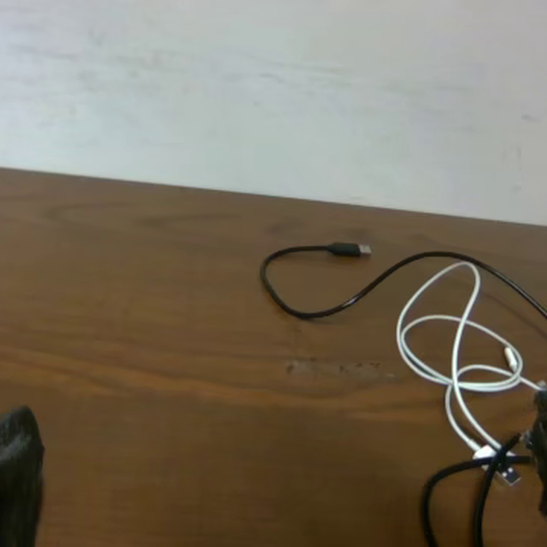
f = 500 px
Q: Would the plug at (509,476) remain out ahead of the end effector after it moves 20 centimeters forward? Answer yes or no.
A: No
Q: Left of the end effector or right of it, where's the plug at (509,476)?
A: From what I can see, right.
